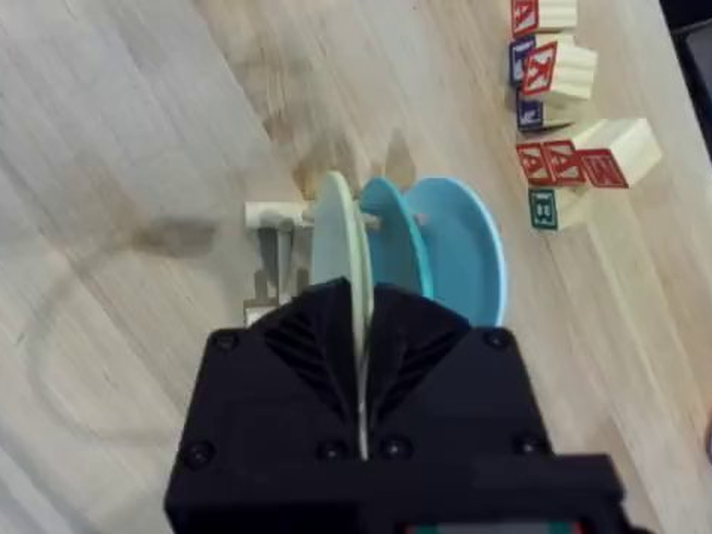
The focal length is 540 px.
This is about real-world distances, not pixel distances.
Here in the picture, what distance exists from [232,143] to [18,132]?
4.41 inches

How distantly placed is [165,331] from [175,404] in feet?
0.156

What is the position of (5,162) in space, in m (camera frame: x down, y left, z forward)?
(-0.056, 0.186, 0.287)

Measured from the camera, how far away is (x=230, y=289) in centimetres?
34.0

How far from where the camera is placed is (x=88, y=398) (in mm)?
324

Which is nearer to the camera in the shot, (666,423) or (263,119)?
(263,119)

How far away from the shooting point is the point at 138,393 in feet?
1.091

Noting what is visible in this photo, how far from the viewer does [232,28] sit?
317 mm

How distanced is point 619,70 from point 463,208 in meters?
0.225

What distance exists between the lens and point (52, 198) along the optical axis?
297 millimetres

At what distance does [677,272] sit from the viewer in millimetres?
460

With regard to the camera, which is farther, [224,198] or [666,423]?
[666,423]

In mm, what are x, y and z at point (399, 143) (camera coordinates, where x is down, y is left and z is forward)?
(-83, -29, 362)

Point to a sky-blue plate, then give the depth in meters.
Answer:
[460,254], 0.289 meters

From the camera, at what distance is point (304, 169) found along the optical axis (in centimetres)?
34.4

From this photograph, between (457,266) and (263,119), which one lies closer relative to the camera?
(457,266)

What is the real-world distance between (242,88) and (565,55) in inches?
7.70

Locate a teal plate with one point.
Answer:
[386, 244]

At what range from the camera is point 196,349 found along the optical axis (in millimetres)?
339

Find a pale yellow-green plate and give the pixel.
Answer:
[338,236]
